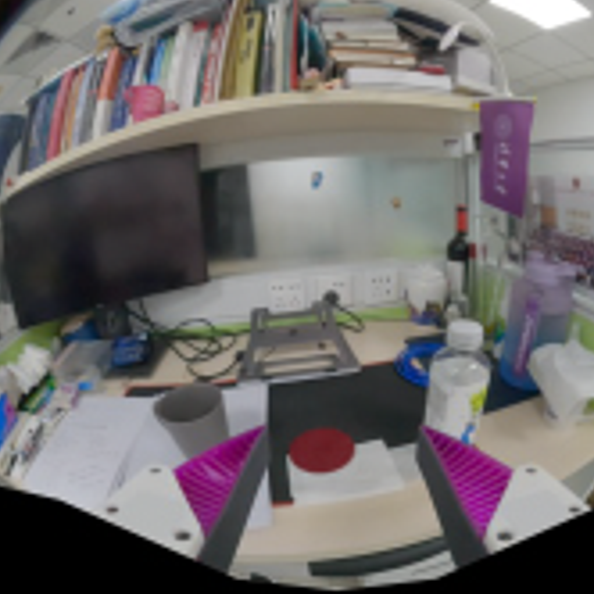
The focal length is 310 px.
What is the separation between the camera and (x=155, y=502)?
7.2 centimetres

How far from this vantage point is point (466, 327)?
0.932 feet

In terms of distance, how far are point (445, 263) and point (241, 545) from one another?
71.2 centimetres

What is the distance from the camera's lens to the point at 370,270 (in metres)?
0.741

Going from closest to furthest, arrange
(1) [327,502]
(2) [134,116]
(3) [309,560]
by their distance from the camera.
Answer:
(3) [309,560] → (1) [327,502] → (2) [134,116]

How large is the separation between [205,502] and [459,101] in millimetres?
614

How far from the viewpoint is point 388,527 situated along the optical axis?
0.250m

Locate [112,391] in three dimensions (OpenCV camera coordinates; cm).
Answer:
(-40.0, 19.4, 55.6)

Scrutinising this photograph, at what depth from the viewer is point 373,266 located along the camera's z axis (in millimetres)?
750

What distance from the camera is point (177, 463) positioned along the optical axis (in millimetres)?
365

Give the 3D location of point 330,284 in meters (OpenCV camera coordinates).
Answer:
(0.081, -0.030, 0.748)

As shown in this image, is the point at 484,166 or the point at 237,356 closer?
the point at 484,166

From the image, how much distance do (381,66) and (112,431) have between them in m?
0.788

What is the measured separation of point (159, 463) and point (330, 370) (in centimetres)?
34.5

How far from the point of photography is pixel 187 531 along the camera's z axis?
6.2 cm

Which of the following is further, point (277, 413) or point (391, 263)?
point (391, 263)

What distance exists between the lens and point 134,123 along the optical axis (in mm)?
445

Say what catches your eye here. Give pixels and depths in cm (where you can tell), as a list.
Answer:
- grey cylindrical cup (195, 420)
- round red-topped container (323, 456): 36.5 cm
- white plastic bottle (459, 388): 27.6 cm
